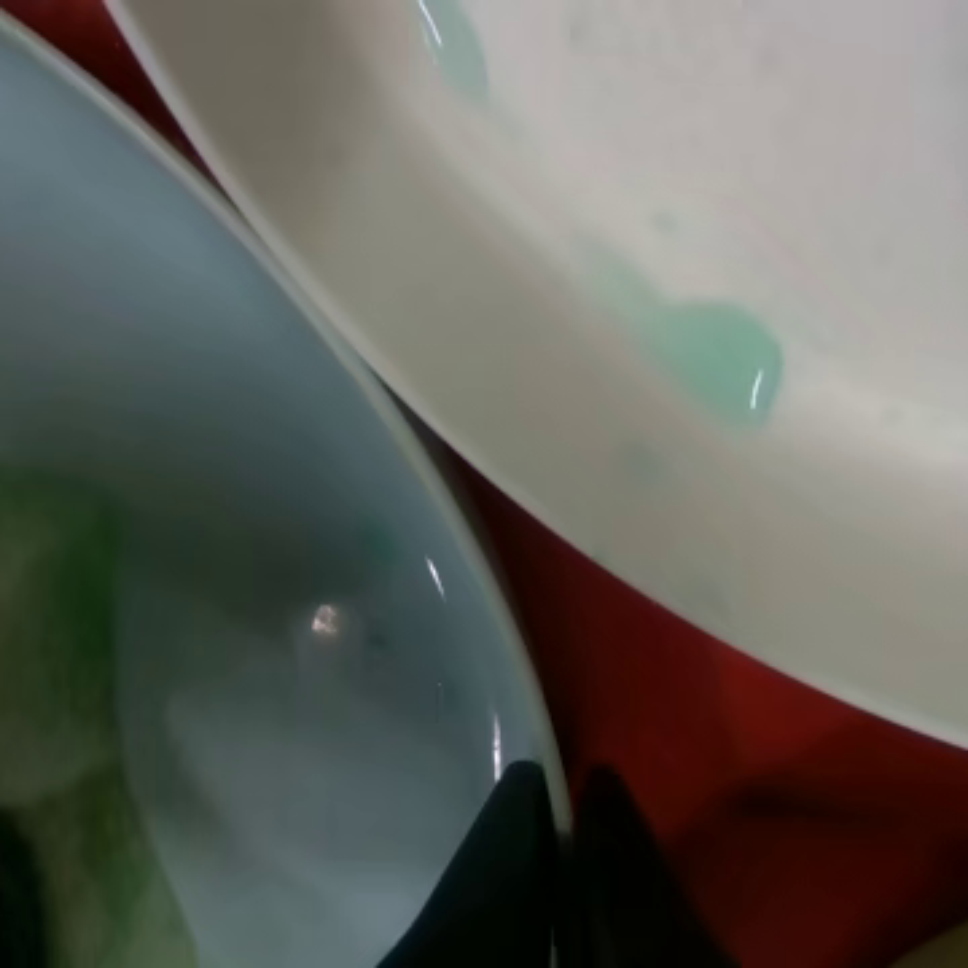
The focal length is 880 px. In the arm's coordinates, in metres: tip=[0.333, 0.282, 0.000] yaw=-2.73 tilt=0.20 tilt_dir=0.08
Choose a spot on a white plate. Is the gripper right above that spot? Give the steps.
White plate: pixel (923, 350)
Going straight down, the gripper lands at: (570, 767)
Gap right in the picture ≈ 0.031 m
Gap up in the picture ≈ 0.050 m
Picture right, in the arm's axes = (cos(yaw), sin(yaw)) = (cos(-2.73), sin(-2.73)) = (-0.916, -0.400)
Picture up, in the arm's axes = (-sin(yaw), cos(yaw)) = (0.400, -0.916)
Move = gap right × picture right + gap up × picture up = 0.031 × (-0.916, -0.400) + 0.050 × (0.400, -0.916) = (-0.008, -0.058) m
Goal = tip + move = (0.333, 0.282) + (-0.008, -0.058) = (0.325, 0.224) m
Distance to move = √((-0.008)² + (-0.058)²) = 0.059 m
Lined up (within 0.02 m)? 0.059 ≥ 0.02, so no
